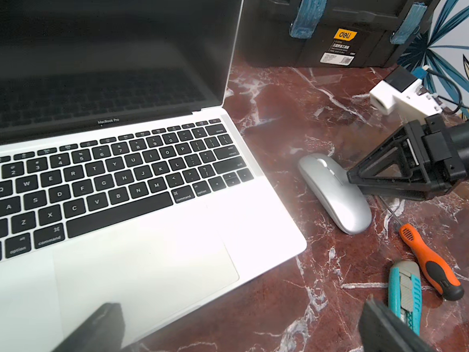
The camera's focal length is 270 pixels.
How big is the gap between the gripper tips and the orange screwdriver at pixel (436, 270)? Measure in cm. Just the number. 30.3
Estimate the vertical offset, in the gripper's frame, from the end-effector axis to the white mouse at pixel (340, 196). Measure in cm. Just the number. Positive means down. +9.7
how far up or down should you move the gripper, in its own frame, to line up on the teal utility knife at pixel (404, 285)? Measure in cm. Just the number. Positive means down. +14.8
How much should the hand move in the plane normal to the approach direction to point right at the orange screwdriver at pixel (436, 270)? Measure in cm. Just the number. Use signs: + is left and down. -21.7, +14.9
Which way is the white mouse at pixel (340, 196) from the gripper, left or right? right
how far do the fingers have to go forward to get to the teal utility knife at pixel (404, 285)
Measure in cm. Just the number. 13.1
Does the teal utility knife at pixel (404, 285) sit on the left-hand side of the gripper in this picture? no
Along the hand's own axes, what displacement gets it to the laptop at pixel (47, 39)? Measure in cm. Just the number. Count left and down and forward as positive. +16.5, -7.0, +18.5
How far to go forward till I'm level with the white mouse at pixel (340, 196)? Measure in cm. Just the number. 20.8
